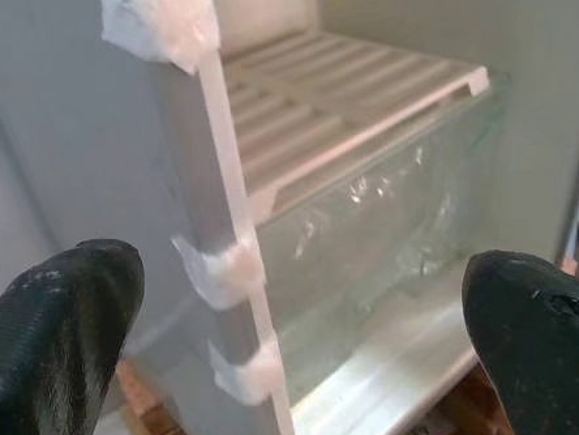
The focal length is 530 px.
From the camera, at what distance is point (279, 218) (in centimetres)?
39.3

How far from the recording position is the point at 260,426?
32.7 cm

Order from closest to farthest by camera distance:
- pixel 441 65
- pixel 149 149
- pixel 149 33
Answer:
pixel 149 33 → pixel 149 149 → pixel 441 65

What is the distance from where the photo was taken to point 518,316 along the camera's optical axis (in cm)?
8.2

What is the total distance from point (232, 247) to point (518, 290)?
0.564 feet

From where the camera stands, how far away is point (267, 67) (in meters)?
0.570

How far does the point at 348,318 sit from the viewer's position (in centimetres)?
52.7

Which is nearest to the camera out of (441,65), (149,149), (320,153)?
(149,149)

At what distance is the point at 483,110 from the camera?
1.742 ft

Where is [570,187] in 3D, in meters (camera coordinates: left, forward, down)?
(-0.292, 0.556, -0.031)

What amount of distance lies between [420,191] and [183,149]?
35.8 cm

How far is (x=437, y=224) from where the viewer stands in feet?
1.897

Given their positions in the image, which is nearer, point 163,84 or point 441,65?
point 163,84

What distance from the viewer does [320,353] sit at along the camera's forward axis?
0.513m

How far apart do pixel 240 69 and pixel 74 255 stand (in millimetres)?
518

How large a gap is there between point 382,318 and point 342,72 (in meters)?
0.263

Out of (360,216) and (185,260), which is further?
(360,216)

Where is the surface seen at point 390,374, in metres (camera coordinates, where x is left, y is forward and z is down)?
(-0.103, 0.537, 0.161)

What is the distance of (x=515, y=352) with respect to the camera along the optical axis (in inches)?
3.25

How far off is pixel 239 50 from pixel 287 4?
3.44 inches

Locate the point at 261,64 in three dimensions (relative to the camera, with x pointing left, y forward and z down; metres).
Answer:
(0.031, 0.577, -0.166)

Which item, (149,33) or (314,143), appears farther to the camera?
(314,143)

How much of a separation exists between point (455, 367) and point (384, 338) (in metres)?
0.078
